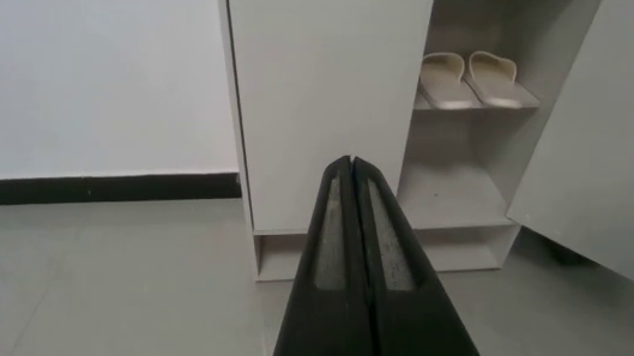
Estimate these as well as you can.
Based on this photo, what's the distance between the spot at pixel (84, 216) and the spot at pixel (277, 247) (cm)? roughly 48.0 centimeters
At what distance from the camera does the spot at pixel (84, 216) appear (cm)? roughly 94.4 centimeters
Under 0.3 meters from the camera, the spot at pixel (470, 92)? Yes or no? no
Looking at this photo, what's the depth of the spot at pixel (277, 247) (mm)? roughly 868 millimeters
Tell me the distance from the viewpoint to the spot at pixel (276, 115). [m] roughly 0.565 meters
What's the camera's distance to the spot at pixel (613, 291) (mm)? roughly 846 millimeters
